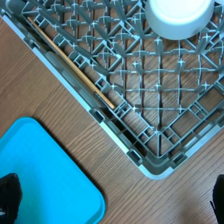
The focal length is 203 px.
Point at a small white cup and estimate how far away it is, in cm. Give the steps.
Position in the image: (178, 15)
Edges: (147, 20), (210, 20)
Size in the image = 210 - 147 = 63 px
Physical size ≈ 10.3 cm
Depth = focal length × physical size / size in the image = 203 × 10.3 / 63 = 33.2 cm
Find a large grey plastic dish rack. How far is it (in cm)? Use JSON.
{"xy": [149, 164], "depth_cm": 34.5}
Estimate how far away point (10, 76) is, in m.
0.504
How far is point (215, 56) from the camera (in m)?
0.379
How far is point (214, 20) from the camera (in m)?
0.376
